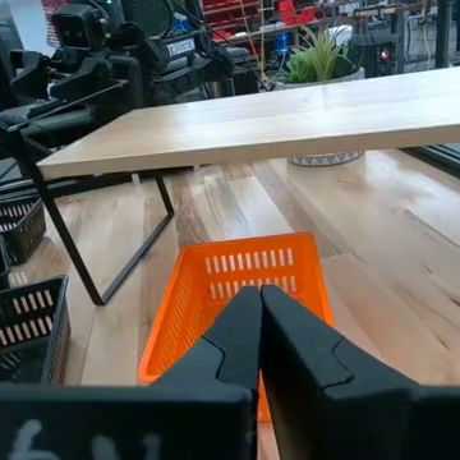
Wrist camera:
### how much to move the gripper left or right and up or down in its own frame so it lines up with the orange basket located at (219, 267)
left by 0.008m; down by 0.103m

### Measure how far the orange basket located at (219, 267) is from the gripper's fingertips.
approx 0.258m

